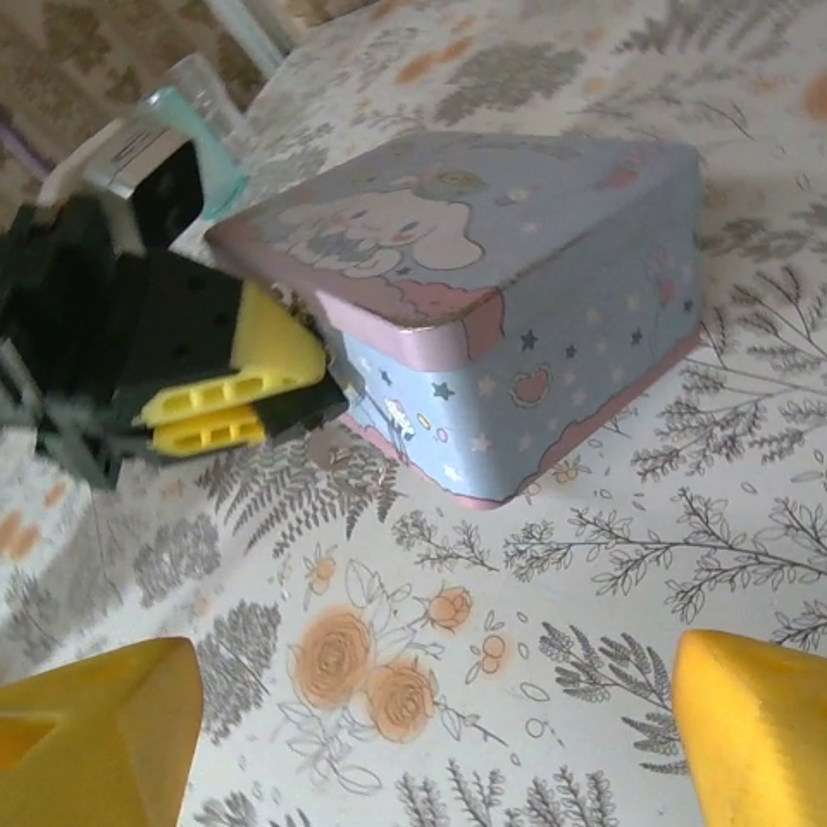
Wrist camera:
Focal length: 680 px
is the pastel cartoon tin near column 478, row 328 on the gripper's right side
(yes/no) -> Yes
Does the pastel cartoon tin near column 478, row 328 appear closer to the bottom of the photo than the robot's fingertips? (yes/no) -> No.
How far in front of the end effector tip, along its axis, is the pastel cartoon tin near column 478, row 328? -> Roughly 11.1cm ahead of the tips.
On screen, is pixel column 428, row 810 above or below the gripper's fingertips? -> Pixel column 428, row 810 appears below the gripper's fingertips in the picture.
